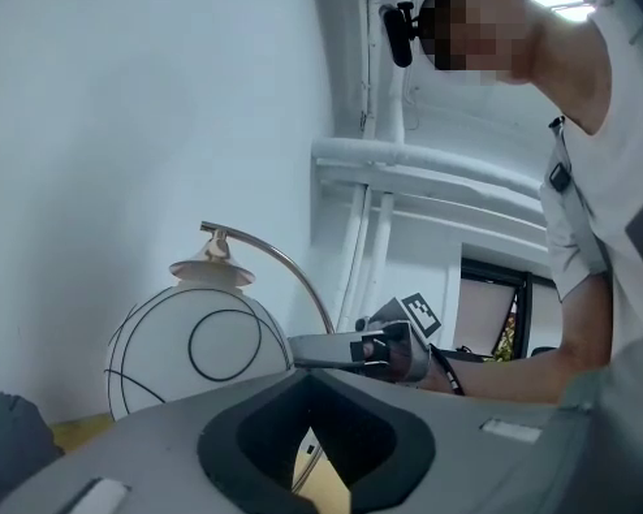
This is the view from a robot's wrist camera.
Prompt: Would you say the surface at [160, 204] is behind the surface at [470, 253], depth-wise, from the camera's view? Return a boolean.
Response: false

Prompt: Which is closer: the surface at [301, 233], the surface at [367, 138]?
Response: the surface at [301, 233]

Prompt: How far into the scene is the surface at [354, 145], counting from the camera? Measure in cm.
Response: 108.0 centimetres

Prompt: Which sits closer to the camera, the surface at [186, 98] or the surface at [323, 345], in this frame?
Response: the surface at [323, 345]

